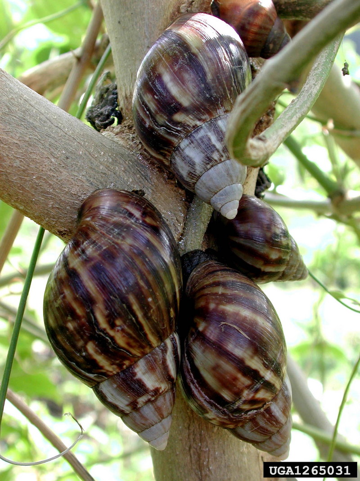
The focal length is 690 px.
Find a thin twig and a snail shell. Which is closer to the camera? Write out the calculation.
Thin twig: pixel (195, 226), depth ≈ 22.3 cm
Snail shell: pixel (120, 310), depth ≈ 19.3 cm
Compare the depths: 19.3 < 22.3
Closer: snail shell
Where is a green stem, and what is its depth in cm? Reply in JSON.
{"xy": [93, 81], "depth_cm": 26.3}
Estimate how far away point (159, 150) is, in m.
0.21
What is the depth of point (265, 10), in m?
0.22
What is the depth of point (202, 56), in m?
0.20
